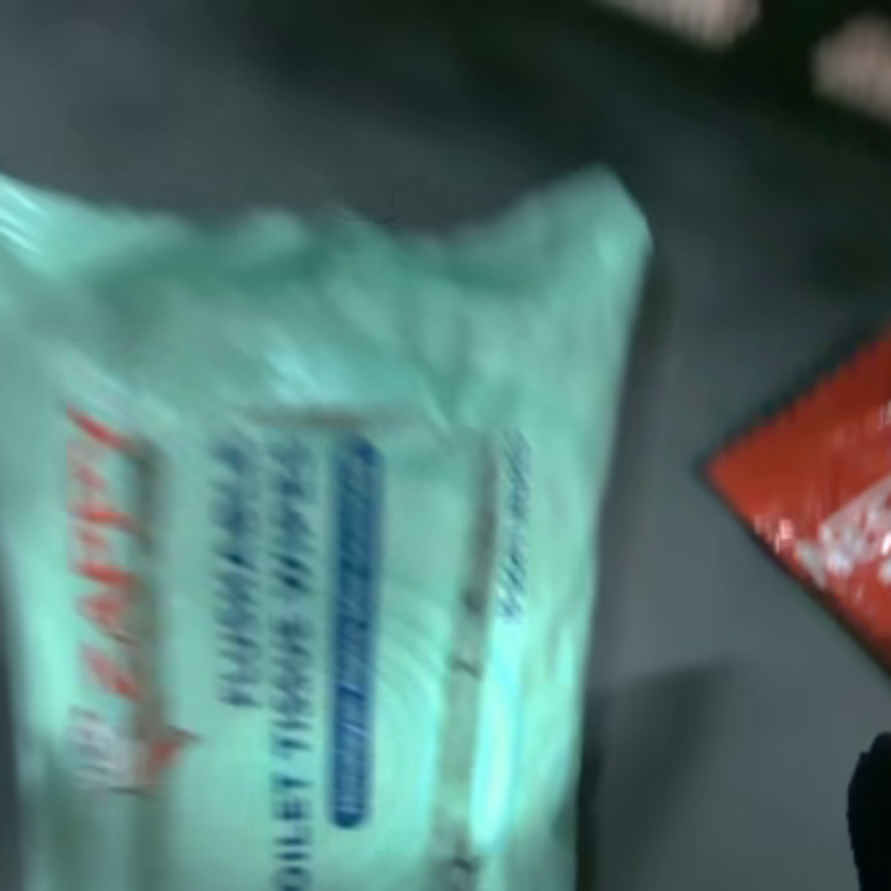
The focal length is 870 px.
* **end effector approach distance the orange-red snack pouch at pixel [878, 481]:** 31 millimetres.
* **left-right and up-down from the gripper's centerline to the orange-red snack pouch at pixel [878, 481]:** 62 millimetres right / 23 millimetres up.
